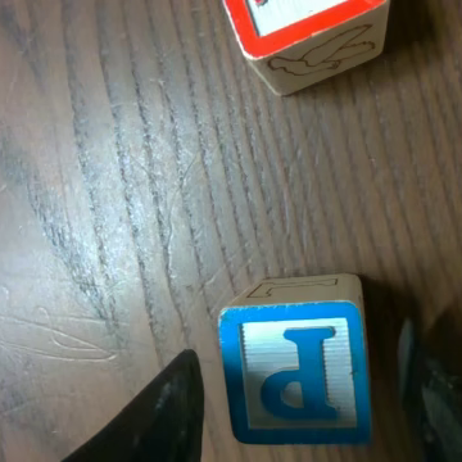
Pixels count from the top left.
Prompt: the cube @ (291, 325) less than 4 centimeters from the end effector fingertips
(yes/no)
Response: yes

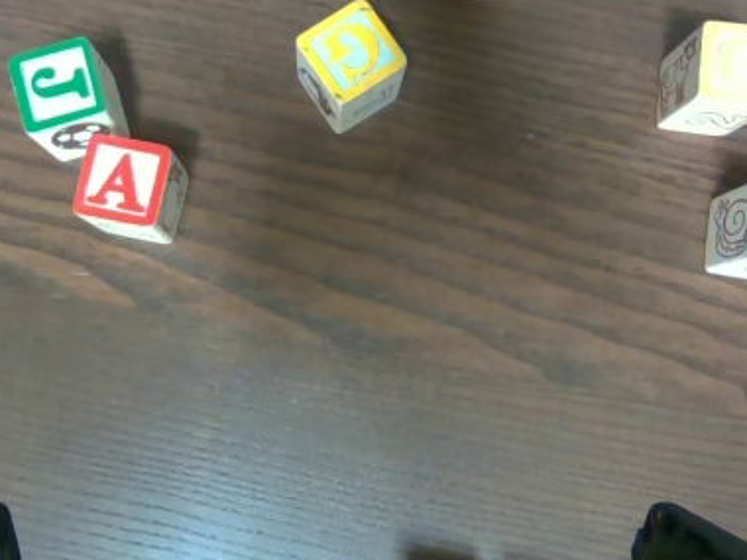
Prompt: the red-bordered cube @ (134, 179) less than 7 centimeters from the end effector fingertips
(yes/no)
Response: no

